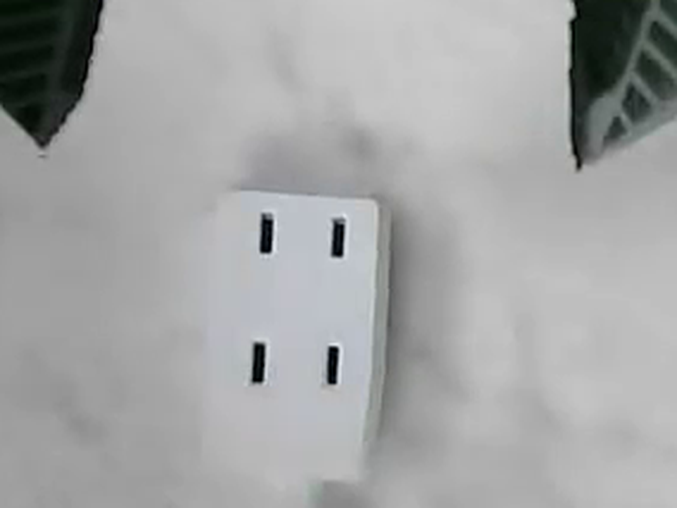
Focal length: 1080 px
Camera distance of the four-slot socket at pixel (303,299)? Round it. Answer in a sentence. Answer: Looking through the camera, the four-slot socket at pixel (303,299) is about 18 cm away.
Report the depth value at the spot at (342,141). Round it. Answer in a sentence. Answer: The spot at (342,141) has a depth from the camera of 19 cm.
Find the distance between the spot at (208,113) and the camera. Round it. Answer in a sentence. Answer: From the lens, the spot at (208,113) is about 20 cm away.
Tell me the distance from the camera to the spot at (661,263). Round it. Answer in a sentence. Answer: The range from the camera to the spot at (661,263) is 19 cm.
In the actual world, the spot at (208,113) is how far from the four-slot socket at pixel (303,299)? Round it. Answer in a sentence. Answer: distance from the spot at (208,113) to the four-slot socket at pixel (303,299) is roughly 4 cm
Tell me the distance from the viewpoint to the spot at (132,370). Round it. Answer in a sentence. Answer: The camera's distance to the spot at (132,370) comes out to 19 cm.
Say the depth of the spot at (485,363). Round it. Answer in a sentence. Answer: In this image, the depth of the spot at (485,363) is roughly 18 cm.
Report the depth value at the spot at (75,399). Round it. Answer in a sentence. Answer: Measured from the camera, the spot at (75,399) is 19 cm away.
